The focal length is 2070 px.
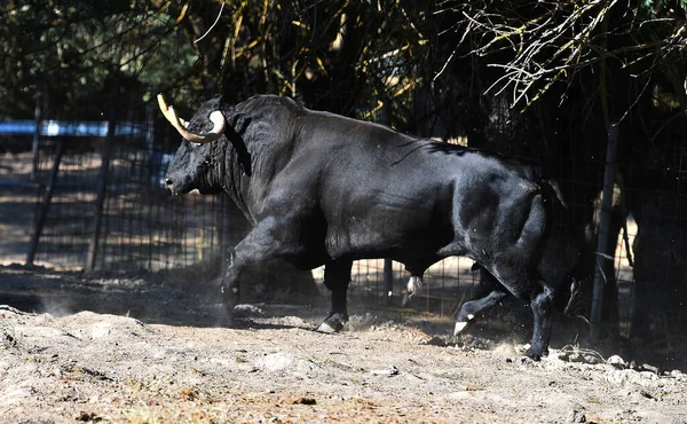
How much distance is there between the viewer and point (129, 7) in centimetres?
2153

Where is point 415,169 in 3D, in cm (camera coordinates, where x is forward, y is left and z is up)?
(1512, -52, 31)

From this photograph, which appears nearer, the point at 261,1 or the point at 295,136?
the point at 295,136

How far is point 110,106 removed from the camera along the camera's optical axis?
24.4m

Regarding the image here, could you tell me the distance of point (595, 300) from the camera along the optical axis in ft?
57.8

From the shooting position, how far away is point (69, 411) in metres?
9.48

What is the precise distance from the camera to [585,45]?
1408cm

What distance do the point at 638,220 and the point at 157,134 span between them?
775 centimetres

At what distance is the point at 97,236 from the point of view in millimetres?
24797

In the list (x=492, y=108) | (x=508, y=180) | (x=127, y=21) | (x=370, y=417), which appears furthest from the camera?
(x=127, y=21)

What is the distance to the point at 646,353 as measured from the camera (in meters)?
17.7

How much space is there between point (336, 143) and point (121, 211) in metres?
10.6

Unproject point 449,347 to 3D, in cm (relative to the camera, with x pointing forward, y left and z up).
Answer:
(1534, -78, -100)

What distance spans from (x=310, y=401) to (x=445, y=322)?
9.37 m

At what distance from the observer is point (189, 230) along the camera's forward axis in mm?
33031

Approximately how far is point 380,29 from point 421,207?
5.10 m

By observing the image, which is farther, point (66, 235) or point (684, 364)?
point (66, 235)

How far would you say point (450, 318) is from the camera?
20.1 metres

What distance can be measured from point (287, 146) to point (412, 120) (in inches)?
171

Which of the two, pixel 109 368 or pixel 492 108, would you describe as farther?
pixel 492 108

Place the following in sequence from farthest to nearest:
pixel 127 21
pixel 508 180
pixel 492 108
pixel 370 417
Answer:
pixel 127 21 → pixel 492 108 → pixel 508 180 → pixel 370 417

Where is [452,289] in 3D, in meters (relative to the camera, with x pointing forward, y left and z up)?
(23.66, -1.25, -0.88)

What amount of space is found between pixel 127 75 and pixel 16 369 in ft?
84.1
